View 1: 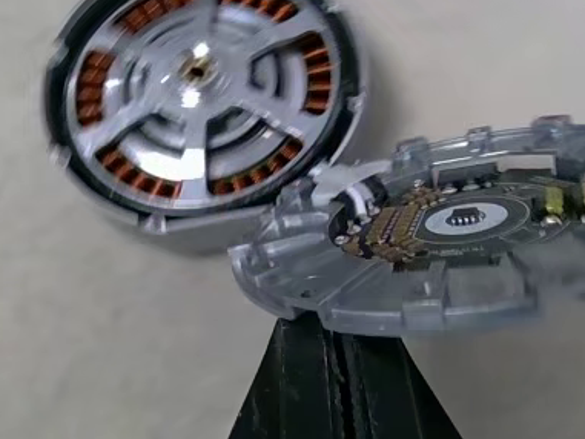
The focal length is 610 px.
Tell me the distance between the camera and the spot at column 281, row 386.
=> Around 0.073 meters
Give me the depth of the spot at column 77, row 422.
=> Around 0.147 meters
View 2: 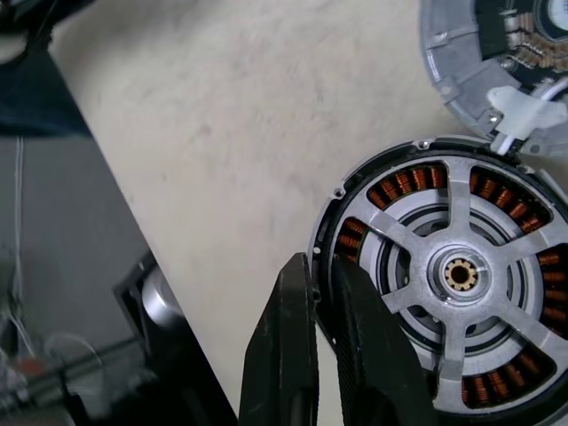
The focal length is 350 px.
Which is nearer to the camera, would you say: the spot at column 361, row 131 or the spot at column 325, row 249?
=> The spot at column 325, row 249
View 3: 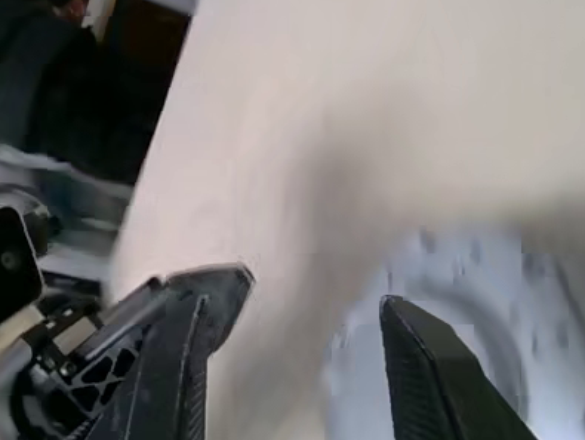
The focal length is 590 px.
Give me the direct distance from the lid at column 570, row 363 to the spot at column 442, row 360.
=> Around 0.038 meters
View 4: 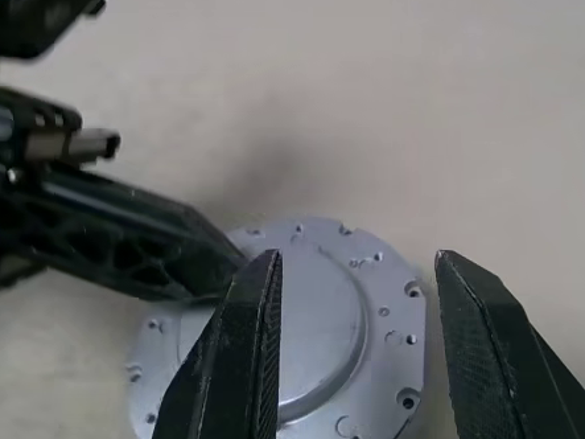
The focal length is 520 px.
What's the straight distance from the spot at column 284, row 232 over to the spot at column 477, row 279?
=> Around 0.099 meters
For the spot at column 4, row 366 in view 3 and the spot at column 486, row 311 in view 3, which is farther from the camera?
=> The spot at column 4, row 366 in view 3
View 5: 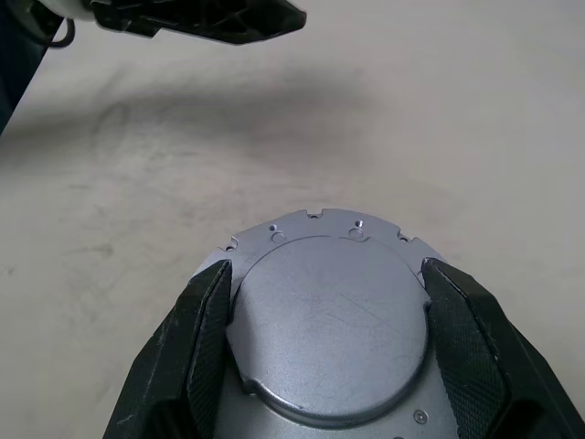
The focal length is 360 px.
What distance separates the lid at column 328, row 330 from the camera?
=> Around 0.092 meters
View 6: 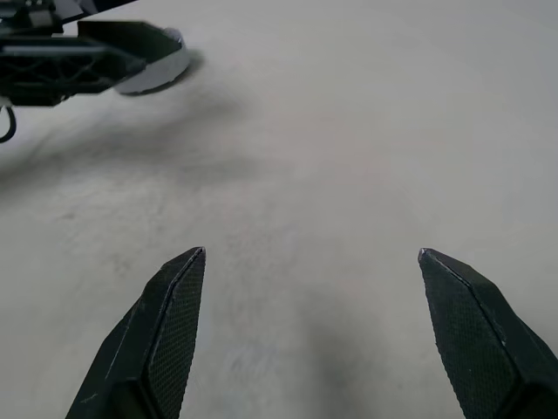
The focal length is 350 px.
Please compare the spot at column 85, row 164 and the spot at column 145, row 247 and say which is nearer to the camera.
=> The spot at column 145, row 247
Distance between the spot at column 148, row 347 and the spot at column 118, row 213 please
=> Around 0.198 meters
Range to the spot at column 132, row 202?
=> Around 0.247 meters
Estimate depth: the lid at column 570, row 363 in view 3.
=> Around 0.106 meters
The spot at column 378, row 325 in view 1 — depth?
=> Around 0.075 meters
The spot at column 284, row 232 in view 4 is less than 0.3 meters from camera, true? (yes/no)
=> Yes
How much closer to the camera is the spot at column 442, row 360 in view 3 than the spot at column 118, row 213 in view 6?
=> 0.160 meters
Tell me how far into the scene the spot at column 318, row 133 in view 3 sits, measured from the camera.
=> Around 0.283 meters
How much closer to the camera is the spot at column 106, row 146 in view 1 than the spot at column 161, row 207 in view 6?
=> 0.085 meters
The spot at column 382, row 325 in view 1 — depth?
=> Around 0.075 meters
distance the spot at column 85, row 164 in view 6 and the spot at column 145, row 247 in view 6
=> Around 0.114 meters
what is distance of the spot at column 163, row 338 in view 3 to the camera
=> Around 0.081 meters
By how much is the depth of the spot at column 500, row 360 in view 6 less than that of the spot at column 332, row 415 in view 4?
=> 0.074 meters
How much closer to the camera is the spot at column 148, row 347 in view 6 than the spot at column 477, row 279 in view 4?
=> 0.023 meters
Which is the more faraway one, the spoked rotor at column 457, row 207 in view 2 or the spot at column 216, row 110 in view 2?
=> The spot at column 216, row 110 in view 2
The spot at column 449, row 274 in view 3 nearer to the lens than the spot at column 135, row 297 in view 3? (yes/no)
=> Yes
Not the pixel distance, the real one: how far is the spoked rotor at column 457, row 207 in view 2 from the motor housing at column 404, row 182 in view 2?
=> Around 0.016 meters
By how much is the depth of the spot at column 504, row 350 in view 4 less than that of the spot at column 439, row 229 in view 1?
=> 0.040 meters
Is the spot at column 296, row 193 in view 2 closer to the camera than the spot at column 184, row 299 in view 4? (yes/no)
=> No
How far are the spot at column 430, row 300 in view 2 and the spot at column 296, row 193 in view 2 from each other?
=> Around 0.103 meters
